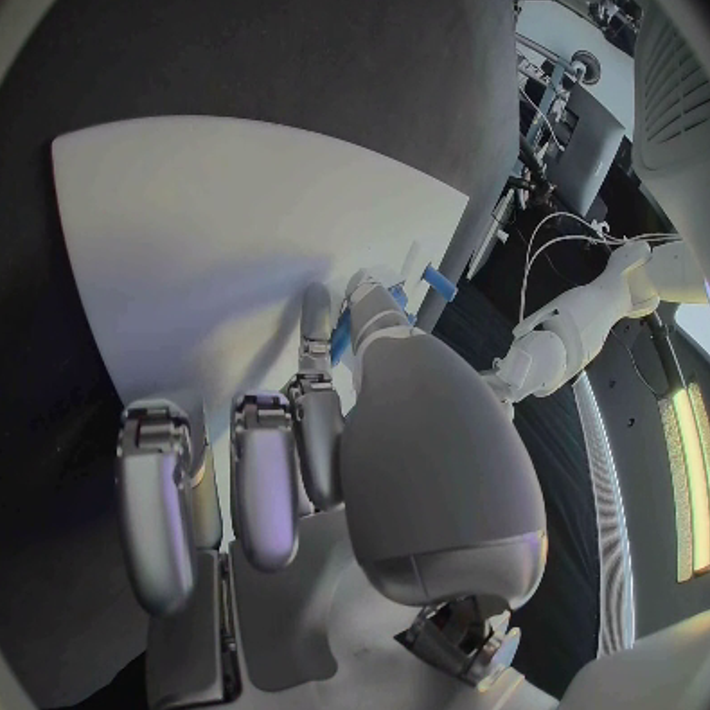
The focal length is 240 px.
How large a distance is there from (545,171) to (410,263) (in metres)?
0.792

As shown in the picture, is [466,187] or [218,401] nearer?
[218,401]

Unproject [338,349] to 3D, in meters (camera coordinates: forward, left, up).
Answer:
(0.159, 0.011, 0.003)

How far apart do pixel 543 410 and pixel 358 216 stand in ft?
7.963

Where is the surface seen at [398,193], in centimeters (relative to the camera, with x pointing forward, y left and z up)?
(14.6, -2.9, 8.6)

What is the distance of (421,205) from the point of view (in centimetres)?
18.5

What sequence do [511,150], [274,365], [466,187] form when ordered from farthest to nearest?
[511,150] → [466,187] → [274,365]

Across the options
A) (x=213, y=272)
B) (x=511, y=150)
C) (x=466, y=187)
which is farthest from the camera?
(x=511, y=150)

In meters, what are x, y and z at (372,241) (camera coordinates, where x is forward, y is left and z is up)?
(0.154, -0.012, 0.060)

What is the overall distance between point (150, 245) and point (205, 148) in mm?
27

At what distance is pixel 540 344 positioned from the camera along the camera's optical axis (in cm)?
33.5

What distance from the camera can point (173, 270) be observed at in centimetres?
6.1

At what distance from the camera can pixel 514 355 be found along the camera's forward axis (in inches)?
14.18

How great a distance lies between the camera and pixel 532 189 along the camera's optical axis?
24.24 inches

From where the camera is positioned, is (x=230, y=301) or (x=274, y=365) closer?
(x=230, y=301)

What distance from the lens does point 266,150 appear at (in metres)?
0.066

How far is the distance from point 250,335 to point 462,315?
2.159m

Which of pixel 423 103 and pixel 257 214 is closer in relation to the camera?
pixel 257 214

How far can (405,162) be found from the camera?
134mm

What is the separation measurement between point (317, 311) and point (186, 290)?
64mm

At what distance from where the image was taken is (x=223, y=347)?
96mm

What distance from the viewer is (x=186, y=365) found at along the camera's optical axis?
0.268ft

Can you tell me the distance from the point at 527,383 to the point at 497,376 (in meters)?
0.058
